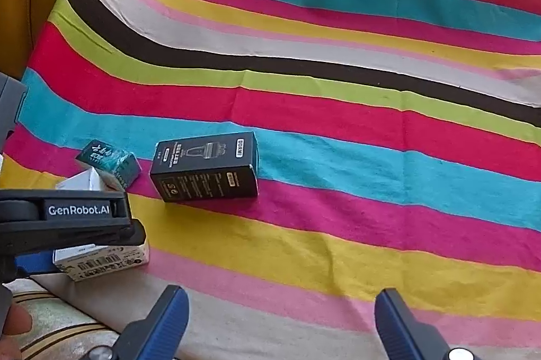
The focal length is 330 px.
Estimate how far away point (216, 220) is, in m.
0.26
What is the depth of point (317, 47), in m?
0.43
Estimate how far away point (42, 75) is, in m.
0.31
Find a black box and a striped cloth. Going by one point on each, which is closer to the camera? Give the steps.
Black box: pixel (217, 167), depth ~ 23.8 cm
Striped cloth: pixel (461, 145), depth ~ 29.6 cm
Comparison: 23.8 < 29.6
Closer to the camera: black box
